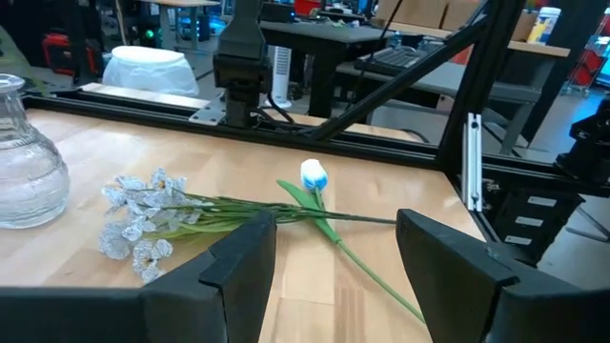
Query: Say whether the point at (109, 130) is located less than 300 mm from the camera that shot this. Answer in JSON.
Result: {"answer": false}
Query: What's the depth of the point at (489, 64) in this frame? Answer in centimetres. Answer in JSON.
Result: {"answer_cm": 44.9}
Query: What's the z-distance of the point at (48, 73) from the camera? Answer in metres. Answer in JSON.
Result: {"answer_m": 3.344}
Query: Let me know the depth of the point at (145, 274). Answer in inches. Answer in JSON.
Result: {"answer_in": 10.1}
